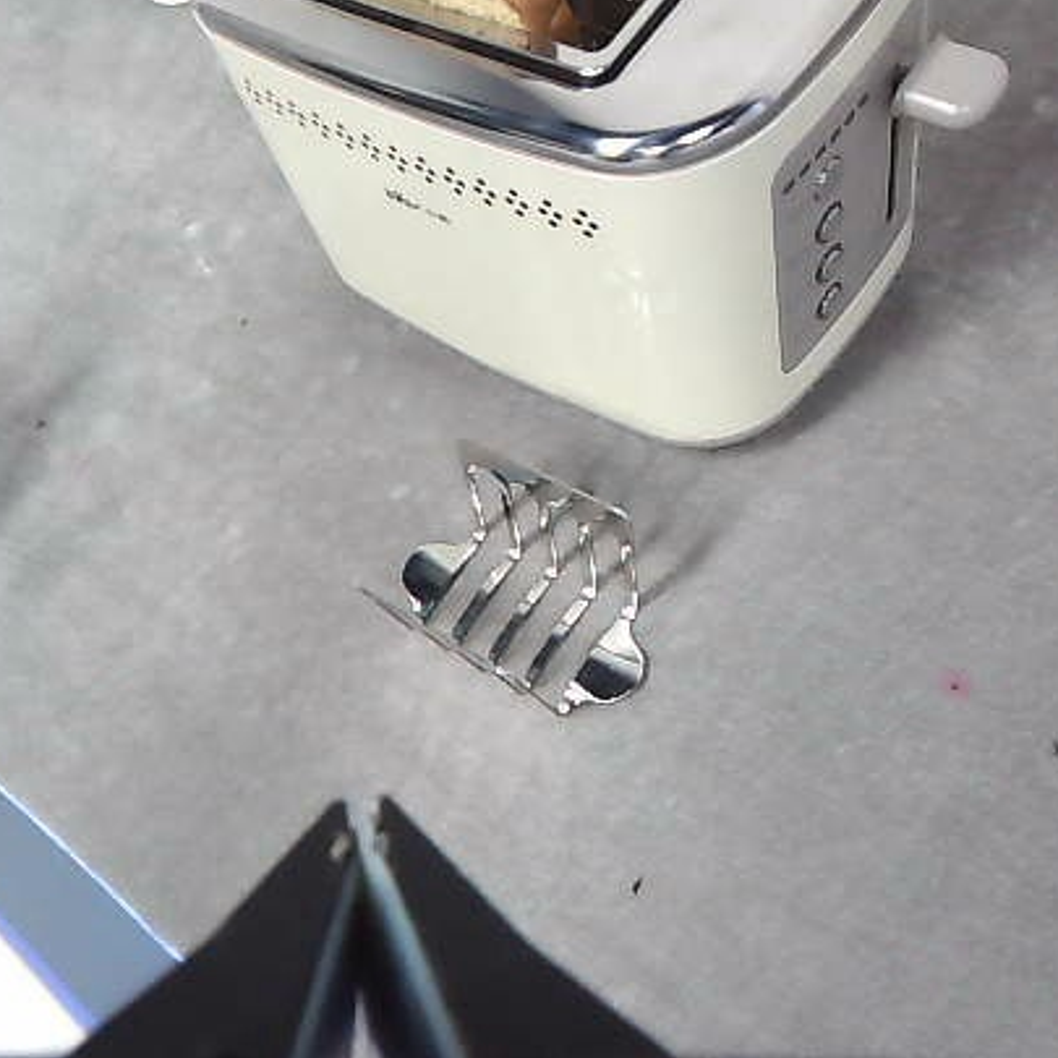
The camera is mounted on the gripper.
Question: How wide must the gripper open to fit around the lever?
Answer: About 1.1 inches.

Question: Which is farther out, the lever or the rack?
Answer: The rack.

